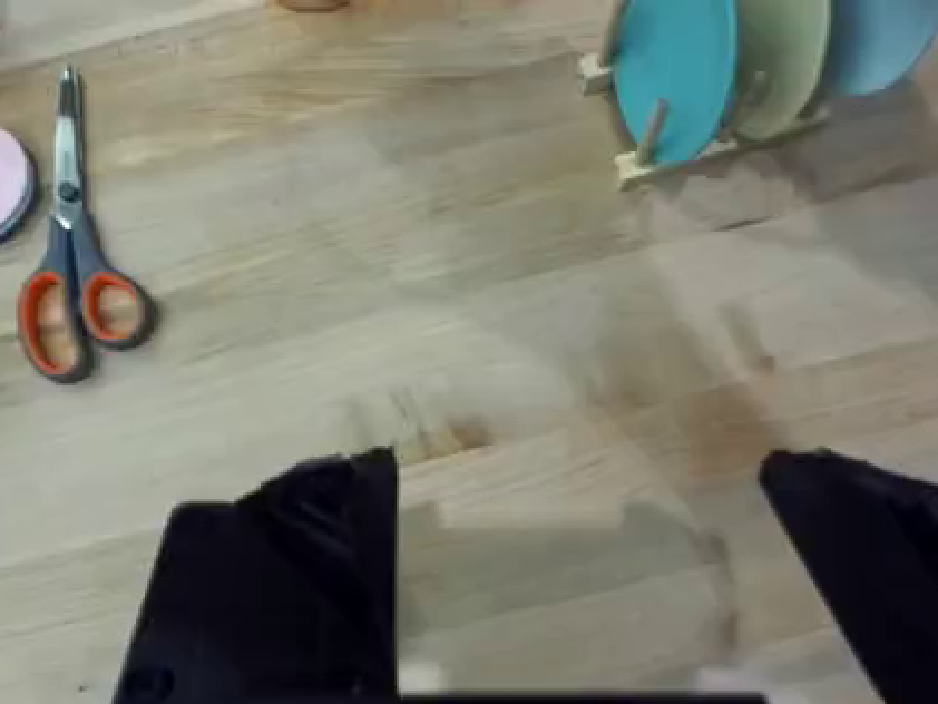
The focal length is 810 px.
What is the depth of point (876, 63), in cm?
38.4
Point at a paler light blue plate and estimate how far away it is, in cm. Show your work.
Location: (890, 34)
Edge pixels: (829, 47), (927, 47)
Apparent span = 927 - 829 = 98 px
Physical span ≈ 4.4 cm
Distance = focal length * physical span / apparent span = 810 * 4.4 / 98 = 36.4 cm
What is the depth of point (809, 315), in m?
0.46
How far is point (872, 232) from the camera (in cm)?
46.7
